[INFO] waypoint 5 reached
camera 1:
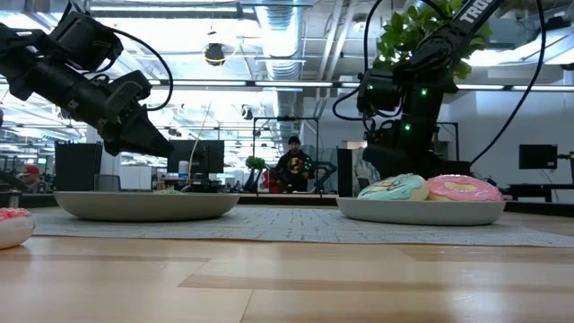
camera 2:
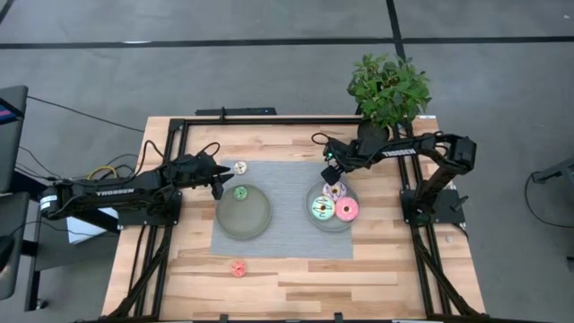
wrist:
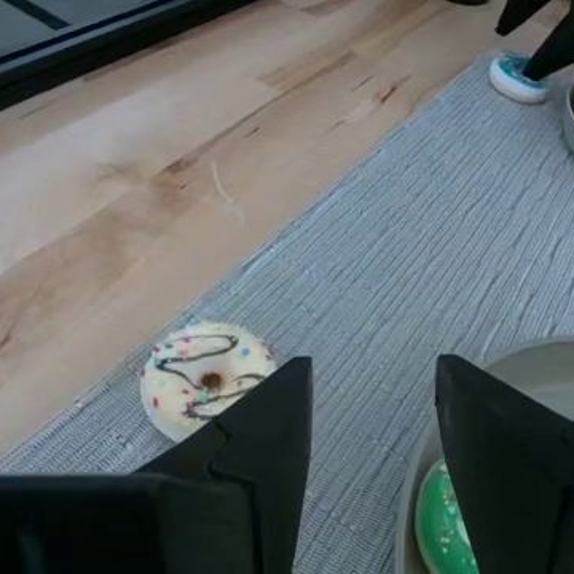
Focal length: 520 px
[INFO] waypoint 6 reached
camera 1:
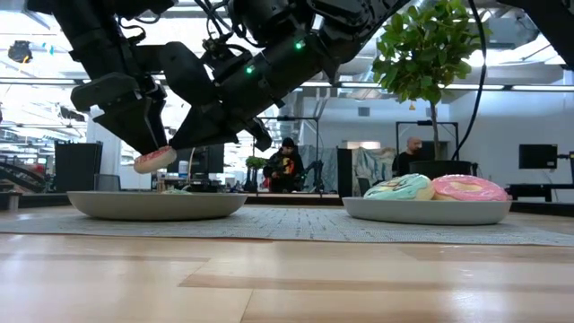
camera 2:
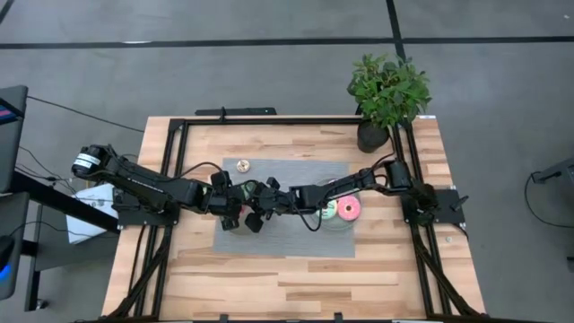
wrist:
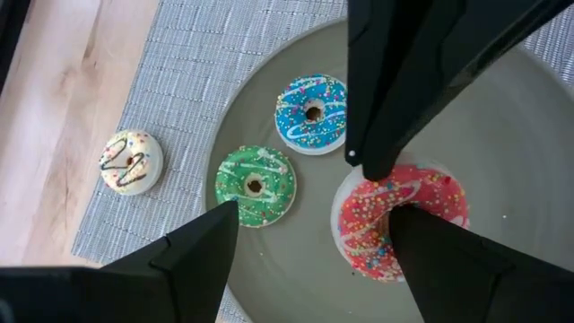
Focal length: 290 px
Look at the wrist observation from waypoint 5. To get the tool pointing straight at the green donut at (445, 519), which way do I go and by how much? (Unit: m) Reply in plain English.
That's 0.025 m to the right and 0.064 m down.
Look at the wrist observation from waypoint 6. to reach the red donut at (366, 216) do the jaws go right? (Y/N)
Y
